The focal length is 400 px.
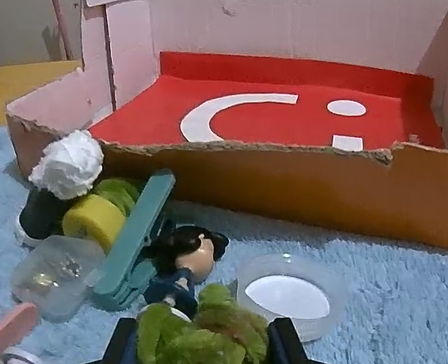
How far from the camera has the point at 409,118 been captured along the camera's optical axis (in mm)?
304

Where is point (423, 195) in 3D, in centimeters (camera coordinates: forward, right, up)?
(15.4, 8.3, -0.4)

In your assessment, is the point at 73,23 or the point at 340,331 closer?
the point at 340,331

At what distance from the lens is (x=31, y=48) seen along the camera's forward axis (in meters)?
1.461

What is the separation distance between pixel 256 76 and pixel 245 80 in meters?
0.011

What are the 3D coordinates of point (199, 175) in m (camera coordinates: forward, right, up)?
(0.179, -0.011, 0.003)

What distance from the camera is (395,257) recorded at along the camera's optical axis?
6.63 inches

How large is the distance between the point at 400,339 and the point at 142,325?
0.305ft

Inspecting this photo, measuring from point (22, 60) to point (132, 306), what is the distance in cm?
166.5

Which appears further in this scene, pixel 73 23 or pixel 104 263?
pixel 73 23

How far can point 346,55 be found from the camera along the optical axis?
33.5 centimetres

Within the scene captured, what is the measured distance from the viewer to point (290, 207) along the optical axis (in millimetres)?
182

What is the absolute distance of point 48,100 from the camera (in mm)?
248

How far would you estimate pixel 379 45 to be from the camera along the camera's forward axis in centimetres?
32.0

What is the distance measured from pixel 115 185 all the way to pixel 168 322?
0.264ft

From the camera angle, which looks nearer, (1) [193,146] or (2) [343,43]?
(1) [193,146]

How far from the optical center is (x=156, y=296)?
5.51 inches
